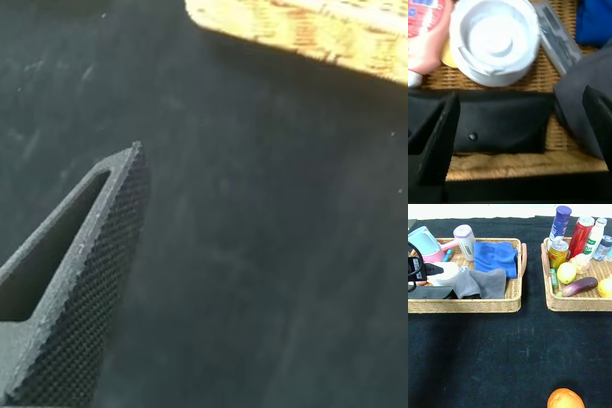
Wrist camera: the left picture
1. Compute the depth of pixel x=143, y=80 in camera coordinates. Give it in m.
around 0.395 m
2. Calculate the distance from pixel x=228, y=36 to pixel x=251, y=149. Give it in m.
around 0.094 m
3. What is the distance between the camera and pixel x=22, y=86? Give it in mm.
around 433 mm
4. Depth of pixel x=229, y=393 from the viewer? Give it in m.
around 0.314 m
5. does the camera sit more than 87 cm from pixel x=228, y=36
no
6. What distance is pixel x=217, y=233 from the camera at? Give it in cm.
around 34.3 cm
